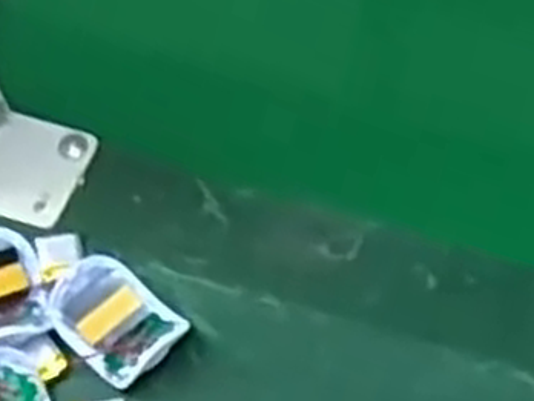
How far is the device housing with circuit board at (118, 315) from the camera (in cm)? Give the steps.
Opposite edges: (61, 277), (157, 365)
Actual span: about 4.1 cm
Apparent span = sqrt((157 - 61)^2 + (365 - 277)^2) = 130 px
Focal length: about 1210 px
Distance from the camera = focal length * actual span / apparent span = 1210 * 4.1 / 130 = 38.2 cm
